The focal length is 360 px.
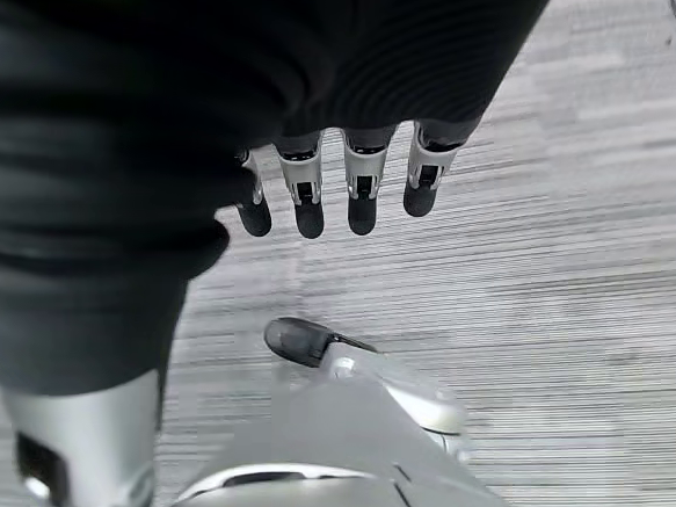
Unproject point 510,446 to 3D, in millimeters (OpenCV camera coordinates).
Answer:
(266, 298, 559)

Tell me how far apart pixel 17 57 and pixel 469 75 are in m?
0.07

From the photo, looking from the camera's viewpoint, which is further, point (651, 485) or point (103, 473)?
point (651, 485)

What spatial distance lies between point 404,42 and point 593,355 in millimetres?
656

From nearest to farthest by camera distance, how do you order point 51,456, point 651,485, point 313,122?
point 51,456
point 313,122
point 651,485

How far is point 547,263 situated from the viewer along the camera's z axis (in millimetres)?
608

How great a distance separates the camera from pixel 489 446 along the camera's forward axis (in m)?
0.56

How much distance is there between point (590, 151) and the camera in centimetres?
64.1

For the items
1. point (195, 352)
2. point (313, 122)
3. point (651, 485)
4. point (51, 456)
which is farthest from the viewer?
point (195, 352)

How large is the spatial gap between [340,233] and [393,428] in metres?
0.52

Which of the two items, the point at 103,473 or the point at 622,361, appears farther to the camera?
the point at 622,361

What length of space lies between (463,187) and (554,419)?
0.40 meters

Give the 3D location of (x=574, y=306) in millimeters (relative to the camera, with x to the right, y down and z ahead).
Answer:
(371, 85, 587)

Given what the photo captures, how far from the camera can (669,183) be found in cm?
60.1

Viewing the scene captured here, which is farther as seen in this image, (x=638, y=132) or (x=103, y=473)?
(x=638, y=132)

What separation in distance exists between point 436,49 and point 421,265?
593 millimetres

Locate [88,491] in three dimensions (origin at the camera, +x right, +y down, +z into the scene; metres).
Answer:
(-0.042, 0.040, 0.058)

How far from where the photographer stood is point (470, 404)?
577 millimetres

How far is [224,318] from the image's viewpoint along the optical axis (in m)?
0.69

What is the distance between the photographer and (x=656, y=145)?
0.62 meters

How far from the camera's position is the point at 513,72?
706mm

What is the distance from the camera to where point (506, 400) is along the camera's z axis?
0.57 meters

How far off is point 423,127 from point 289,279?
1.948ft
